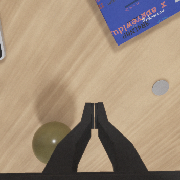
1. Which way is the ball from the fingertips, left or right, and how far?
0.055 metres left.
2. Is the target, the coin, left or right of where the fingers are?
Right.
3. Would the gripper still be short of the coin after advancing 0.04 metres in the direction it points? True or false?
True.
